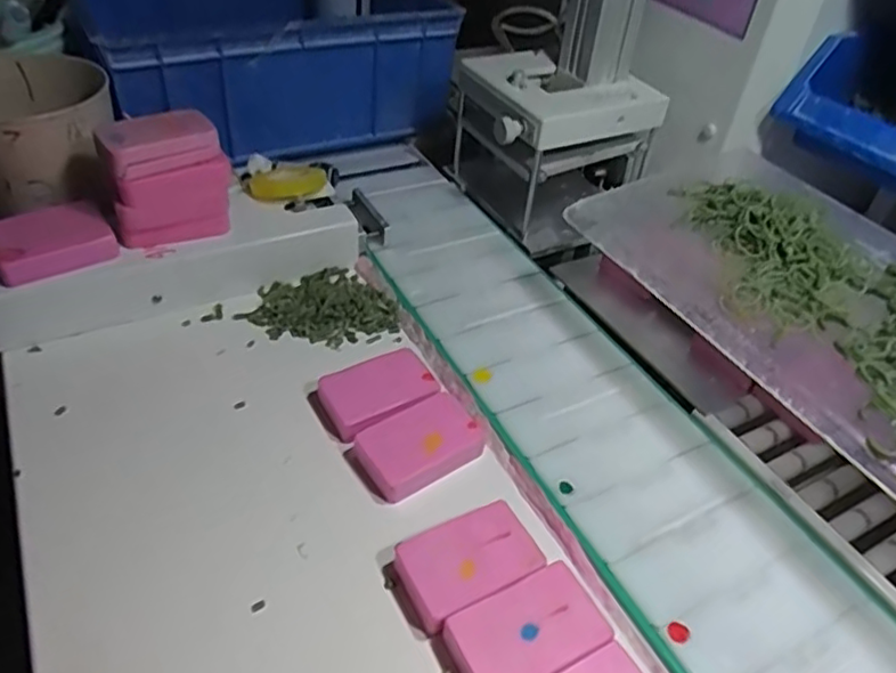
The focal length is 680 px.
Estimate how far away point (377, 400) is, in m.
0.422
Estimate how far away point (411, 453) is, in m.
0.394
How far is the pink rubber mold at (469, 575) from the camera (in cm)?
35.2
